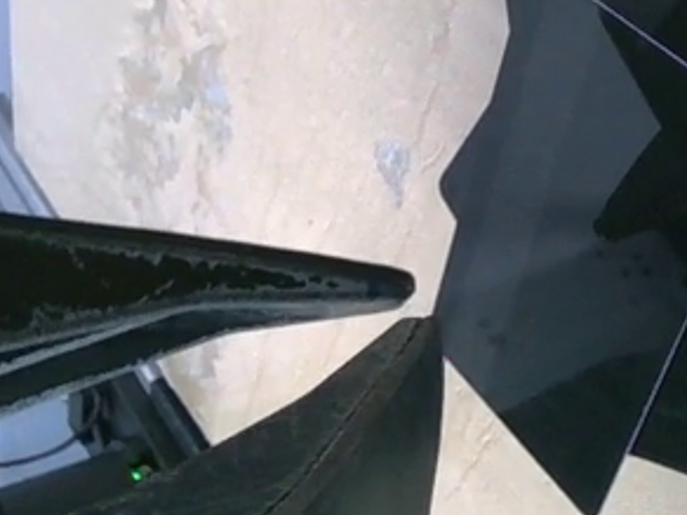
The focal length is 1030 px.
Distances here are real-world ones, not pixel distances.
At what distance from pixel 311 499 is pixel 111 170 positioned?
40.6 cm

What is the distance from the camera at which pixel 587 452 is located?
0.176m

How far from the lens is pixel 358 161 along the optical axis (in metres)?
0.290

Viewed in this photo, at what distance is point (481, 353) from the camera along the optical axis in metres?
0.195

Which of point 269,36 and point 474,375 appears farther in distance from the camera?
point 269,36

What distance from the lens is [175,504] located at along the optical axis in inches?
3.28

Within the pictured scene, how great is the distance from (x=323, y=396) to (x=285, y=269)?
40 millimetres

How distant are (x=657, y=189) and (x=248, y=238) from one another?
0.230 m

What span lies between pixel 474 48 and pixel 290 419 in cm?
14.9

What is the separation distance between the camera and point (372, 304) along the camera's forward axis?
163 mm

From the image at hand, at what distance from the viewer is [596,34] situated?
0.153 metres

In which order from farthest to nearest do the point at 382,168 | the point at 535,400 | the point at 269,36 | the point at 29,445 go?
the point at 29,445
the point at 269,36
the point at 382,168
the point at 535,400

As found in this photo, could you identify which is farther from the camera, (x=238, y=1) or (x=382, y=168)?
(x=238, y=1)

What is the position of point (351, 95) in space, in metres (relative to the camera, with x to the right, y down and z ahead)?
(0.003, -0.045, 0.285)

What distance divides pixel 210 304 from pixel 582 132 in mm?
63

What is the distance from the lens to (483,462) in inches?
10.52

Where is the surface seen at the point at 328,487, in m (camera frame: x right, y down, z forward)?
(-0.001, 0.018, 0.086)

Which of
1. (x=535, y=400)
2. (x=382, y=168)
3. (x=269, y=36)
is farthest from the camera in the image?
(x=269, y=36)

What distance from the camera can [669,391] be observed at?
0.159m

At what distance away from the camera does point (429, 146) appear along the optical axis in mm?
258

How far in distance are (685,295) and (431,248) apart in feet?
0.403

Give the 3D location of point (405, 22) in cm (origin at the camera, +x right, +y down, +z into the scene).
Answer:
(1.6, -5.9, 25.5)
